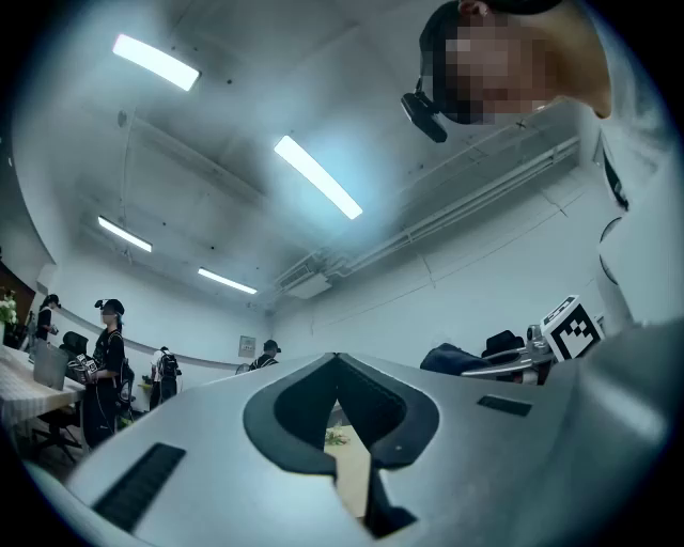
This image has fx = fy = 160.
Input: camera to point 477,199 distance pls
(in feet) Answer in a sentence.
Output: From the lens, point 477,199 is about 5.9 feet away.
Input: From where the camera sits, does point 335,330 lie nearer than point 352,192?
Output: No.
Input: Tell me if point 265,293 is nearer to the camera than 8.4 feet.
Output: No.
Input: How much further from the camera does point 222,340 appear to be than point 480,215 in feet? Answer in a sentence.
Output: The difference in camera distance, point 222,340 minus point 480,215, is 4.4 feet.
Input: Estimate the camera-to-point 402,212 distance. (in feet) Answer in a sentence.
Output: Measured from the camera, point 402,212 is 9.3 feet away.
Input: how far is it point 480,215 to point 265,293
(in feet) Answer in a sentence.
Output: The direct distance between point 480,215 and point 265,293 works out to 16.7 feet.
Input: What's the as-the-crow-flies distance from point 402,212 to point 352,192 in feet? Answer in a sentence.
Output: The straight-line distance between point 402,212 and point 352,192 is 3.3 feet.
